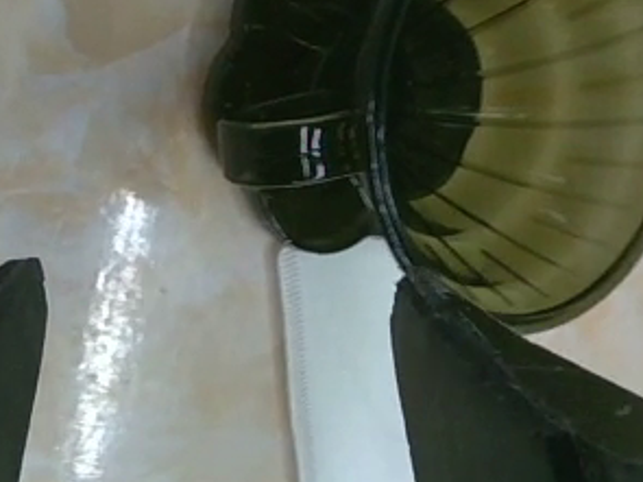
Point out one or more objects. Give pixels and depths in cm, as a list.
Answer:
- olive dripper (437, 103): 25.4 cm

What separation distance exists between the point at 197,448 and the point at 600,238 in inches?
5.09

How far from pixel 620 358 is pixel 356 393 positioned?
136 mm

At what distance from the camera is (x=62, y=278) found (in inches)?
8.82

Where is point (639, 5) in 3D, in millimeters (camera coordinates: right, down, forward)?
(79, -59, 221)

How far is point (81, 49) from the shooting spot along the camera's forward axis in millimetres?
215

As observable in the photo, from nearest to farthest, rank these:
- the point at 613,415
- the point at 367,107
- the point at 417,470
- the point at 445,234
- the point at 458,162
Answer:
the point at 613,415
the point at 417,470
the point at 367,107
the point at 445,234
the point at 458,162

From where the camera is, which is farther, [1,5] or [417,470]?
[1,5]

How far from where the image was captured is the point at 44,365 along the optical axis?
22.6cm

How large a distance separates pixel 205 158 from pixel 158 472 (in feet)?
0.308

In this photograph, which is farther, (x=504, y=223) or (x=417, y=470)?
(x=504, y=223)

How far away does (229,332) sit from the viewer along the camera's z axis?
0.847ft

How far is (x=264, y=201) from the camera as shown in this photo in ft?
0.807

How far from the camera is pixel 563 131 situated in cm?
24.1

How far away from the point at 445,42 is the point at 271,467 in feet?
0.466

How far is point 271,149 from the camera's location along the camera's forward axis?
0.174 m

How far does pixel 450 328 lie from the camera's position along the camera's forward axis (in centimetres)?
11.7

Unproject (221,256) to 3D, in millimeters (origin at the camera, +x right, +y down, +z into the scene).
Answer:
(-30, 4, 251)
